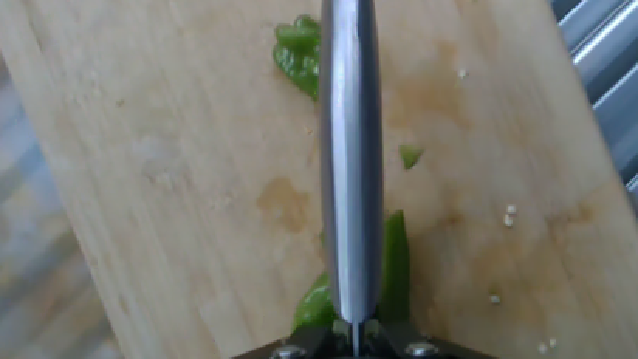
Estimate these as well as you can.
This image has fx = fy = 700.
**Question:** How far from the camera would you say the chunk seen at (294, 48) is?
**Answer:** About 30 cm.

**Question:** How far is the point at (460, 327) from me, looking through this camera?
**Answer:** About 32 cm.

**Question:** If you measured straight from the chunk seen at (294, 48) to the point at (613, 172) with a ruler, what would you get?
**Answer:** About 15 cm.

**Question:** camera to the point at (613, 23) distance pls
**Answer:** About 32 cm.

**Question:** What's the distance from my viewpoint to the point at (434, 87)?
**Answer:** About 31 cm.

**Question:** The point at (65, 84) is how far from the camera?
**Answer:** About 32 cm.

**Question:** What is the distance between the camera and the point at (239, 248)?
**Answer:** About 32 cm.

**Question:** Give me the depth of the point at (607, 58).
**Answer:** About 32 cm.

